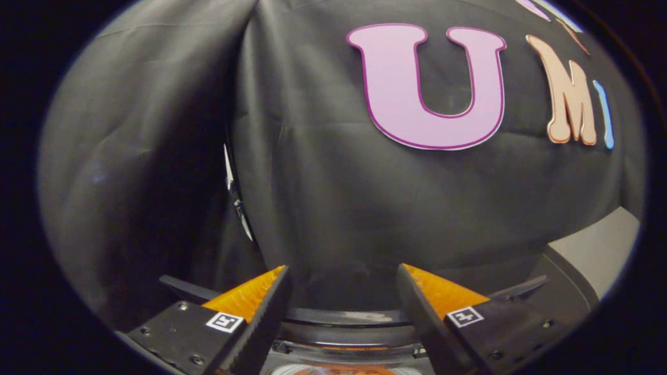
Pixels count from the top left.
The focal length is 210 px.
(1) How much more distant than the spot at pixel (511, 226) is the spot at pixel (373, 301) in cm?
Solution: 13.5 centimetres more distance.
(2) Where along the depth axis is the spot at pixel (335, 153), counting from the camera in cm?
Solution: The depth is 39.9 centimetres.
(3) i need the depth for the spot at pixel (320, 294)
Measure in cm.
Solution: The spot at pixel (320, 294) sits about 45.9 centimetres away.
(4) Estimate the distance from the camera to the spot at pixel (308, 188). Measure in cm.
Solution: The camera is 42.3 centimetres from the spot at pixel (308, 188).
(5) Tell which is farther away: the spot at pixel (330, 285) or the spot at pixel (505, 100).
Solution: The spot at pixel (330, 285), it's more distant.
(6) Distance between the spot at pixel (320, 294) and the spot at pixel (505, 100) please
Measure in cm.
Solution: roughly 64.0 centimetres
